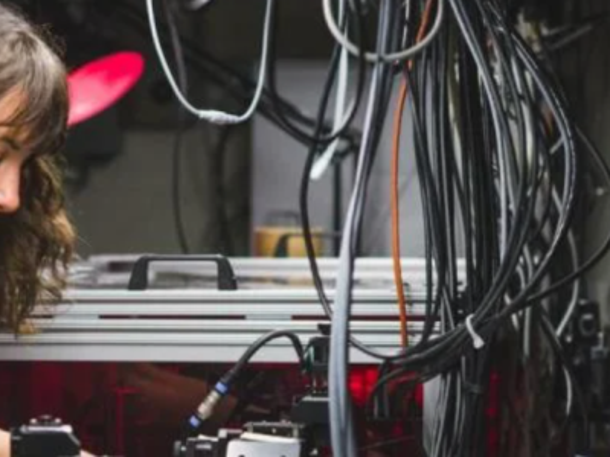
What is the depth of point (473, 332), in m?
2.526
